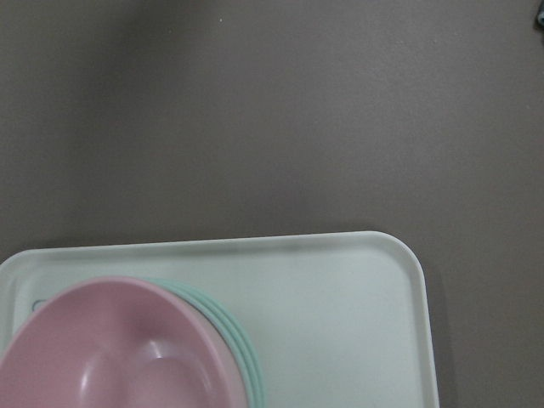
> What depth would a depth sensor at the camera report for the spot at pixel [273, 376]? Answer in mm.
266 mm
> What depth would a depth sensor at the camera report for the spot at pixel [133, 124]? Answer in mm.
313 mm
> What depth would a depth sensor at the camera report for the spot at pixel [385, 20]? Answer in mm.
315 mm
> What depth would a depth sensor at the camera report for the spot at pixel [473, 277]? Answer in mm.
270 mm
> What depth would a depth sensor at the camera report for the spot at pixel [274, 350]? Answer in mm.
269 mm
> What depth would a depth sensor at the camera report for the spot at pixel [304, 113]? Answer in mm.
304 mm
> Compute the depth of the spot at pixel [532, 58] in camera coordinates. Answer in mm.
300 mm
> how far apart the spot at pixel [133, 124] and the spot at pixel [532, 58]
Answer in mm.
315 mm
